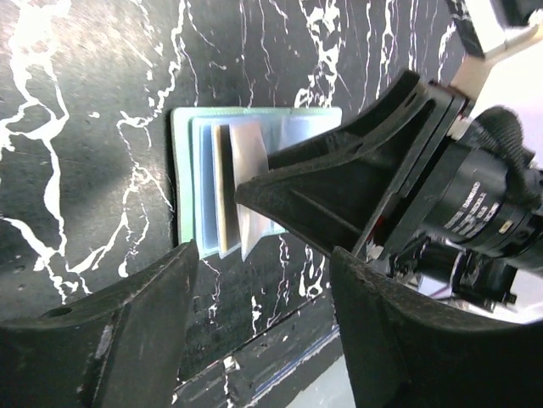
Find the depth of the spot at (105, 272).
approx. 0.196m

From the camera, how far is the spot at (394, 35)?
approx. 0.352m

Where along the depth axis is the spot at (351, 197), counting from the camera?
approx. 0.182m

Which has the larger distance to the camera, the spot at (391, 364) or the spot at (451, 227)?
the spot at (451, 227)

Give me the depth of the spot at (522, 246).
approx. 0.178m

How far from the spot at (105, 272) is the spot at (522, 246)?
approx. 0.235m

